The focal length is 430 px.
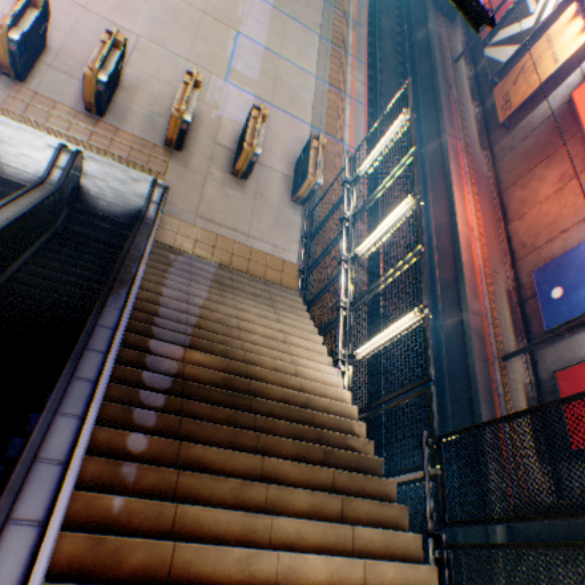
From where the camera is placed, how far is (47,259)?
8.71m

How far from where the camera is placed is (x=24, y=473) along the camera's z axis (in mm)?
2995

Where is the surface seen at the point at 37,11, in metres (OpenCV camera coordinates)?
(-6.18, -6.73, 11.62)

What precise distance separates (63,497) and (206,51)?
16054mm

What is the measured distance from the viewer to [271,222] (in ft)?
43.3

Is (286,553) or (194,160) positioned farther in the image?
(194,160)

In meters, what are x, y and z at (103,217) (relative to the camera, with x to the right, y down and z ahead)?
(-4.55, -1.72, 10.78)

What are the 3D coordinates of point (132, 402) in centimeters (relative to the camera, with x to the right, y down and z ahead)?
(-200, 140, 528)

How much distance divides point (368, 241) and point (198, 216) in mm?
5079

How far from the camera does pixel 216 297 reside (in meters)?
9.25

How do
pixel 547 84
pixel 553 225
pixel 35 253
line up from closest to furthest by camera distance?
1. pixel 35 253
2. pixel 553 225
3. pixel 547 84

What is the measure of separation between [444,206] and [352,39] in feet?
29.7

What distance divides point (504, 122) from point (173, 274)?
62.5 feet

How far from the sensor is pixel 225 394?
20.0ft

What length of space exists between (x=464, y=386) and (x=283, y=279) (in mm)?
7454

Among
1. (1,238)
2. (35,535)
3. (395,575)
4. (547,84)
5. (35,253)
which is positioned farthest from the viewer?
(547,84)

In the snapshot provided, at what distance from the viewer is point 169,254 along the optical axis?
411 inches

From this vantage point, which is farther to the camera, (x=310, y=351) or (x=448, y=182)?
(x=448, y=182)

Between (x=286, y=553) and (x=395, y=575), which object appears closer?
(x=286, y=553)

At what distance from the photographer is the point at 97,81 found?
1132cm

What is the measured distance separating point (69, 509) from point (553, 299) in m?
15.8

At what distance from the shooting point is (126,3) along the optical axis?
49.7 ft

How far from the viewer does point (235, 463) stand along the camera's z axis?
4.90 m
